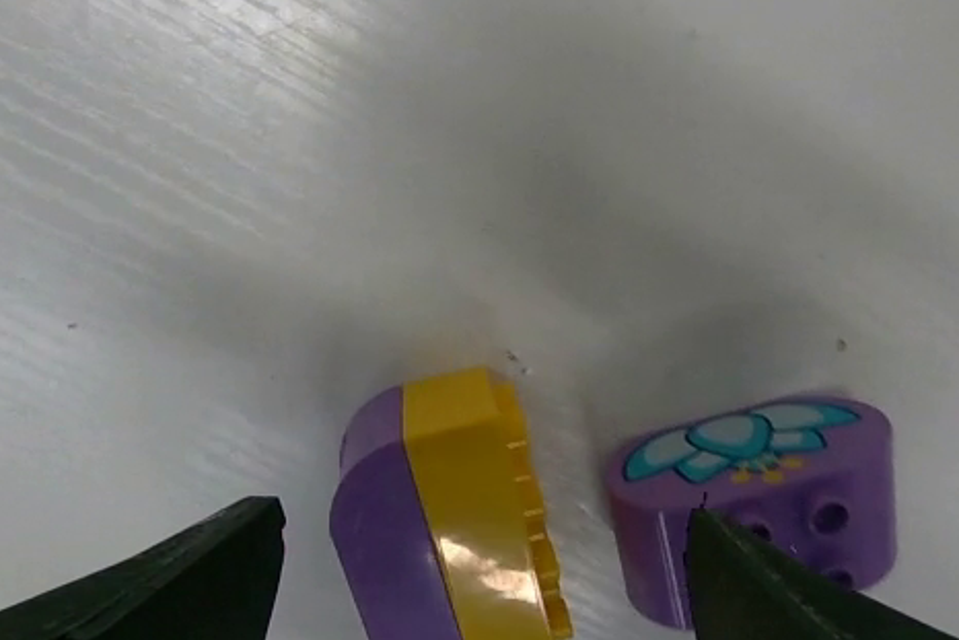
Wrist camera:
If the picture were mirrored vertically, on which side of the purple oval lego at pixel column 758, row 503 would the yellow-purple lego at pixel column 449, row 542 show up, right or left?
Left
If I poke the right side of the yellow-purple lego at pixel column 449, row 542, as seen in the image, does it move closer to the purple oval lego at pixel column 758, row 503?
No
